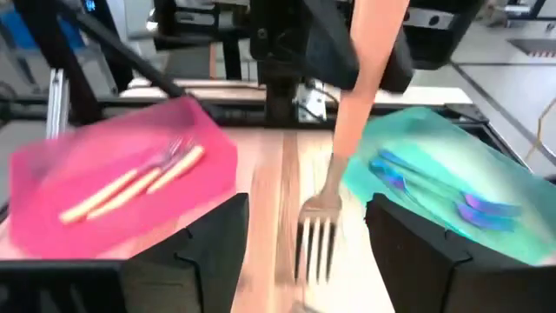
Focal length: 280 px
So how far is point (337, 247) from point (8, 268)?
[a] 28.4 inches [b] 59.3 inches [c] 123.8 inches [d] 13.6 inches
d
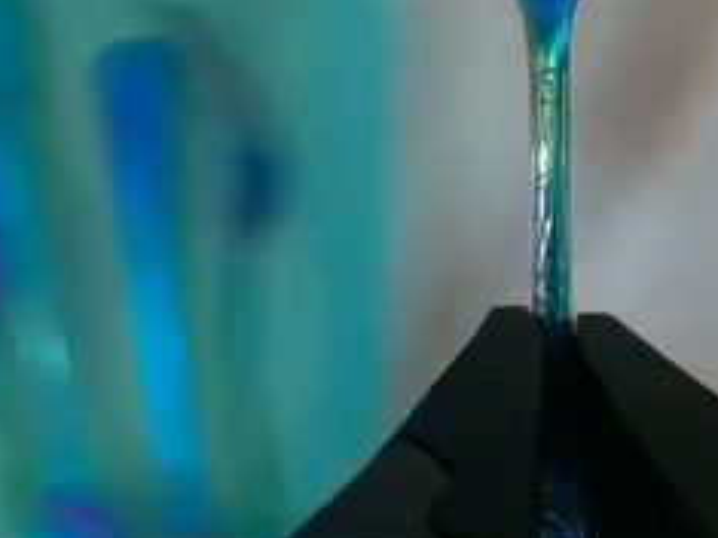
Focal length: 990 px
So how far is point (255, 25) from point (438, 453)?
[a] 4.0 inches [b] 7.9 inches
b
